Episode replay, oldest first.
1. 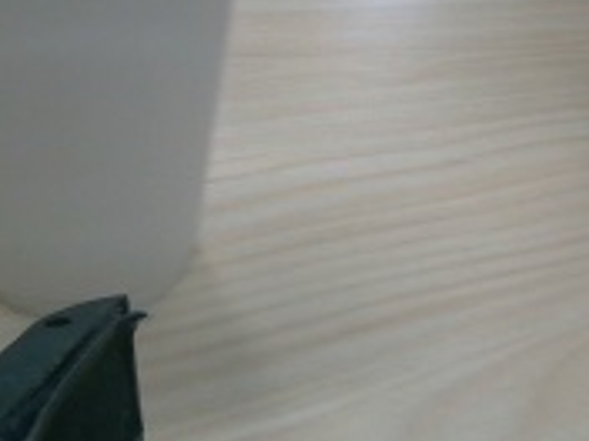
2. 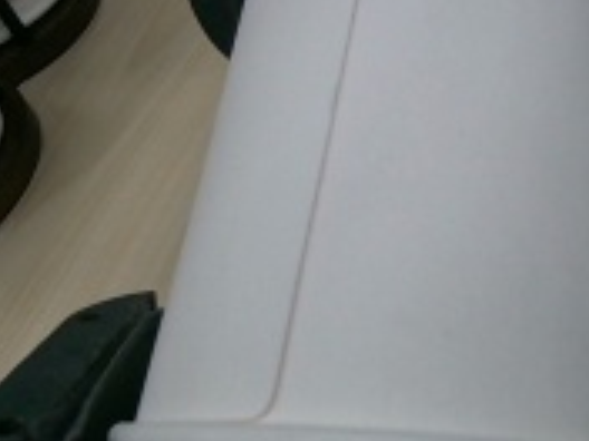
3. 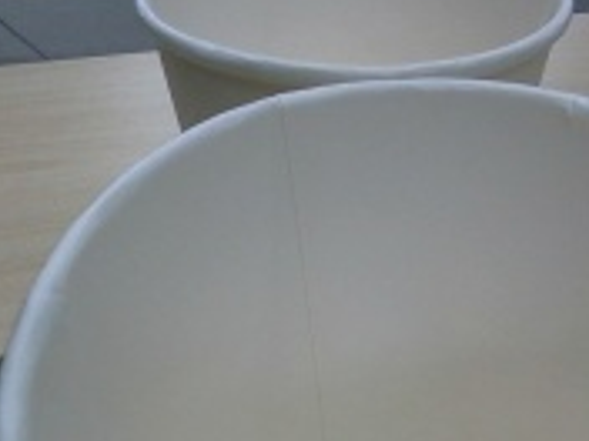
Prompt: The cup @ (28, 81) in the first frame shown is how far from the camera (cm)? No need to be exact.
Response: 14 centimeters

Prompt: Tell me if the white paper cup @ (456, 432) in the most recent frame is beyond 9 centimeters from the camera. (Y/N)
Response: Y

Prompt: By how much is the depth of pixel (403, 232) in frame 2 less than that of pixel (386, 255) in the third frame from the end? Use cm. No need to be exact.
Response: 16 centimeters

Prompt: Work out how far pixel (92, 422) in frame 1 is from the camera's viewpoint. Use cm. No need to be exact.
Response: 8 centimeters

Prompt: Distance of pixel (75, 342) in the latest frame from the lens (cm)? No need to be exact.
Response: 8 centimeters

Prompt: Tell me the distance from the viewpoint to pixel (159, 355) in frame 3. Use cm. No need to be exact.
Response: 9 centimeters

